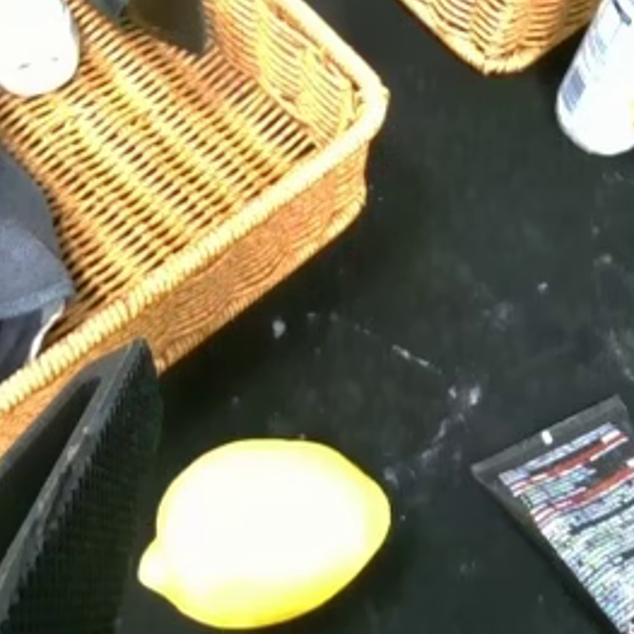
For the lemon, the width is 2.7 in.
